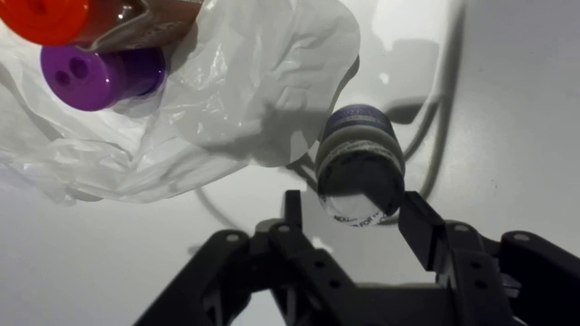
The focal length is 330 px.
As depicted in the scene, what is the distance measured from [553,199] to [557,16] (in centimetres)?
11.5

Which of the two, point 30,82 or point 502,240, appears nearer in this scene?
point 502,240

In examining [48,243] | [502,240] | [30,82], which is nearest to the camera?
[502,240]

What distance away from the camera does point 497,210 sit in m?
0.233

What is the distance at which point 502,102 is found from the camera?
206 millimetres

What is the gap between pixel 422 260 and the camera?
0.457 feet

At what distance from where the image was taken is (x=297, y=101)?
18.4cm

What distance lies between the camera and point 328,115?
19.8 centimetres

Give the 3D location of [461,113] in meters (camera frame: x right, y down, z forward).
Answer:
(0.109, -0.033, 0.213)

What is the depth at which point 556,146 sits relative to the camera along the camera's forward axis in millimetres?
209

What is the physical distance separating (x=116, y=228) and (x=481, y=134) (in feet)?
0.998

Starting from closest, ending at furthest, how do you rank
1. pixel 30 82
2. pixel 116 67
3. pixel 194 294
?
pixel 194 294, pixel 116 67, pixel 30 82

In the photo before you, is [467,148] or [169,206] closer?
[467,148]

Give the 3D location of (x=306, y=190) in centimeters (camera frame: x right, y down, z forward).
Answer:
(1.2, 1.9, 25.2)

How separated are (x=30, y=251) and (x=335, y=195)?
0.348 metres

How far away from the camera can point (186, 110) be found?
0.665 ft

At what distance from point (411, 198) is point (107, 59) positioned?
0.175 m

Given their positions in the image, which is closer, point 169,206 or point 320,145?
point 320,145

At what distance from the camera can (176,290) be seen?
0.091 m

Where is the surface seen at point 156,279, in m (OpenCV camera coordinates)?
(-0.127, 0.108, 0.314)

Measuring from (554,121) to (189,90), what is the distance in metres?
0.224

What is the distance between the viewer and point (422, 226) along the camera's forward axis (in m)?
0.139

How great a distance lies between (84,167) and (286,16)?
0.177 metres
